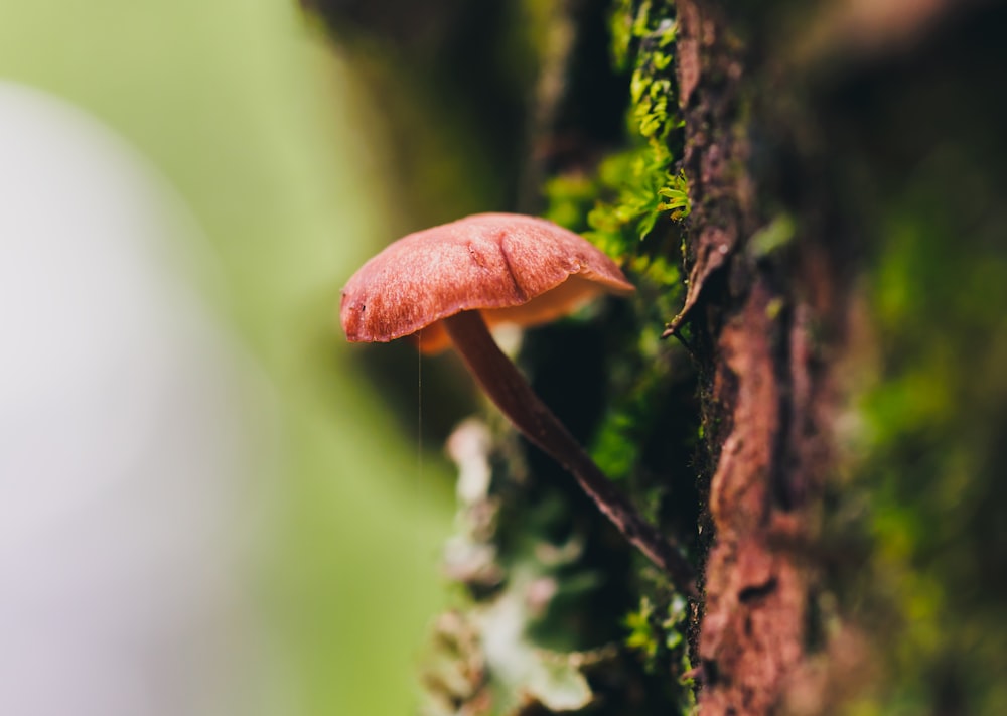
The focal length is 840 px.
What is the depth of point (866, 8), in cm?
2.8
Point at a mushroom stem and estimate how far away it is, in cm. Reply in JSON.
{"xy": [557, 440], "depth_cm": 4.8}
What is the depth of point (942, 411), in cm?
2.7
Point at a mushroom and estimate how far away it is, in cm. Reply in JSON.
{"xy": [491, 295], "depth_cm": 4.2}
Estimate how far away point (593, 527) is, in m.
0.060
